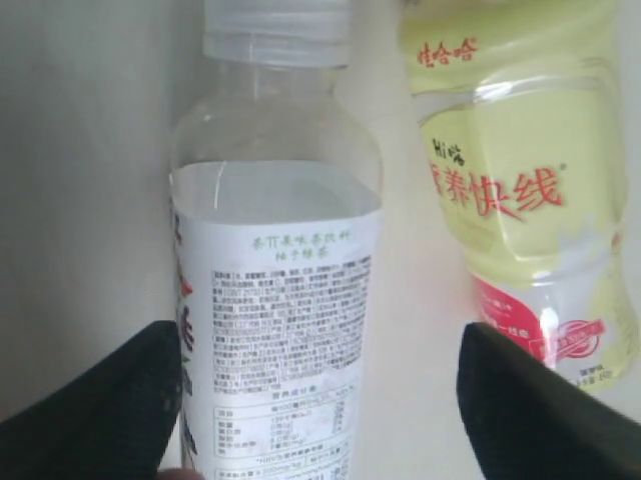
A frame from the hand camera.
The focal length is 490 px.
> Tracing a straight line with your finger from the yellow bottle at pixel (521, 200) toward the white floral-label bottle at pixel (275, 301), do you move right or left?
left
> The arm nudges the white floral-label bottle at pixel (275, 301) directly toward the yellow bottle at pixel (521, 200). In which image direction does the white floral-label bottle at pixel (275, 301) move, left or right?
right
